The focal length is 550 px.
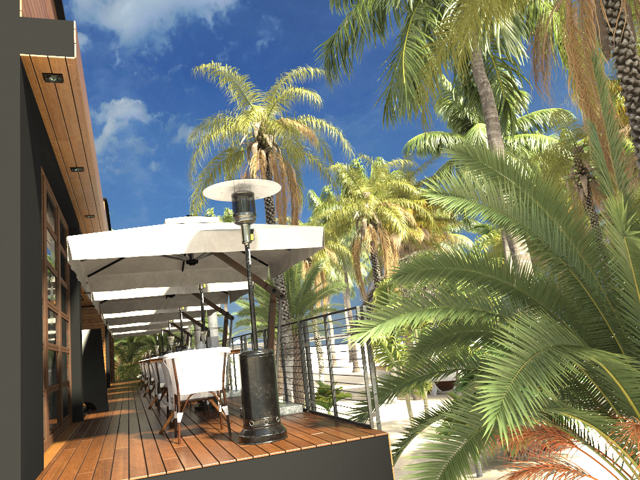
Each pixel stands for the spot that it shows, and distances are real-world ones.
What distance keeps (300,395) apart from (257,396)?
17118 millimetres

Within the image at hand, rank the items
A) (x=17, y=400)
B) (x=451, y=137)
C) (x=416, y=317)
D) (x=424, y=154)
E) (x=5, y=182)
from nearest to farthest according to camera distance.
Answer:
(x=17, y=400)
(x=5, y=182)
(x=416, y=317)
(x=451, y=137)
(x=424, y=154)

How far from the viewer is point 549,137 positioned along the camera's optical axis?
27068 millimetres

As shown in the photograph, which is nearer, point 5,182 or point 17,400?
point 17,400

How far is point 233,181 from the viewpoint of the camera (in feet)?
15.6

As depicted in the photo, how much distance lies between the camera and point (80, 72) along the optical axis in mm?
4568

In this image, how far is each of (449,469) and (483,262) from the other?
249 centimetres

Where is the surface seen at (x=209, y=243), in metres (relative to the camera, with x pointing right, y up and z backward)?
(-1.04, -0.13, -5.23)

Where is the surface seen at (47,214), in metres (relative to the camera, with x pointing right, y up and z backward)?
(-3.09, 0.17, -6.27)

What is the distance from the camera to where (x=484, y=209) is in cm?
432

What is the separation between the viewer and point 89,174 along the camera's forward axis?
665 cm

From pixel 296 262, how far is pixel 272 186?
1740mm

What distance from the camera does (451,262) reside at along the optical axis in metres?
5.79

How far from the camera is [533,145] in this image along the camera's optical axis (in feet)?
88.3

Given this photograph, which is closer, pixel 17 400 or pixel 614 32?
pixel 17 400

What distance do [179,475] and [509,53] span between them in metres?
10.7

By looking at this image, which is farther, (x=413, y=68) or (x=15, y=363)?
(x=413, y=68)

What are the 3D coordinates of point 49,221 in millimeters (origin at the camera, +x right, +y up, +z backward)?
(-3133, 91, -6408)

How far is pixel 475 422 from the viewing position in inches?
153

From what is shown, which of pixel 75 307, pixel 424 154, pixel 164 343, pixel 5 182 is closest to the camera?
pixel 5 182

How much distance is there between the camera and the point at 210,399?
5878 millimetres

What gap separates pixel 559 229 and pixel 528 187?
48 cm

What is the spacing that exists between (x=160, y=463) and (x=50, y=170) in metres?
3.49
